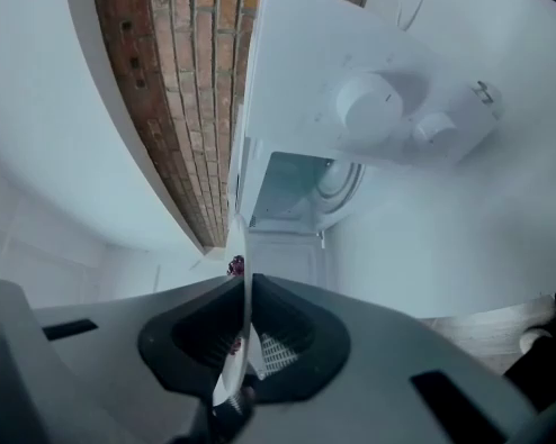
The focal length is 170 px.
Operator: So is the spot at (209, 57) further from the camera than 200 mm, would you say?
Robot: Yes.
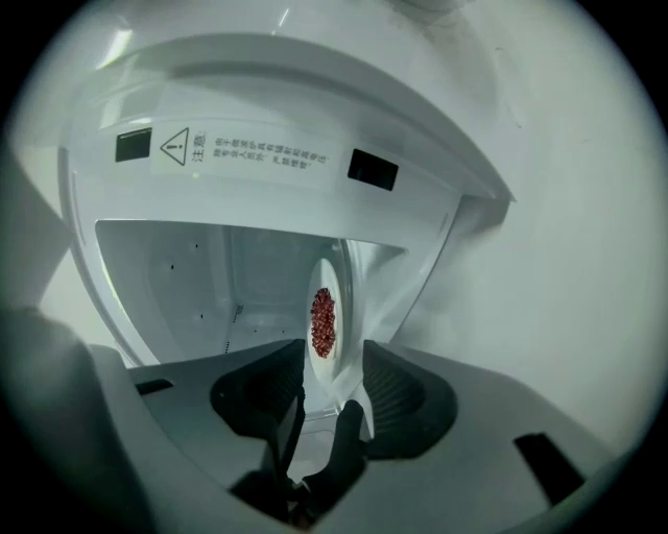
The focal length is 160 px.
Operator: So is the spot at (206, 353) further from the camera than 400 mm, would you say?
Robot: No.
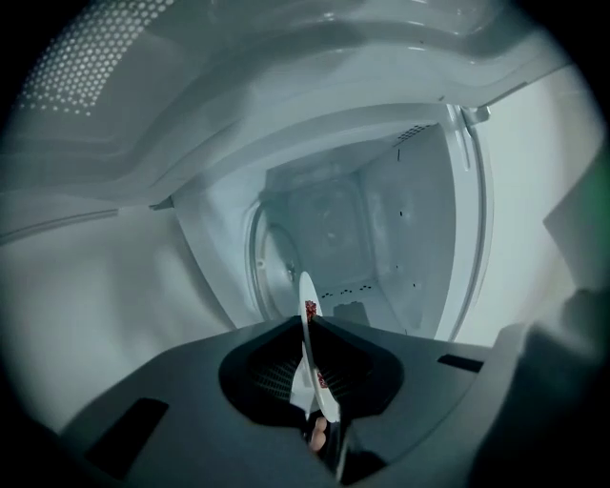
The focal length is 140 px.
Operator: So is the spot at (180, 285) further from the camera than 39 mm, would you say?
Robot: Yes.
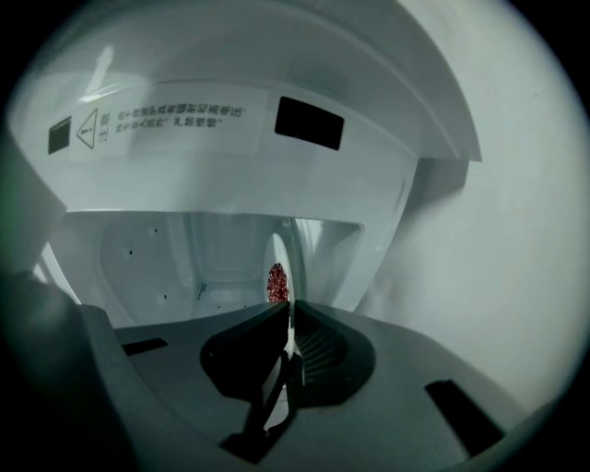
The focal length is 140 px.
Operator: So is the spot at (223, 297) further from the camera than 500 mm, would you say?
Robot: No.
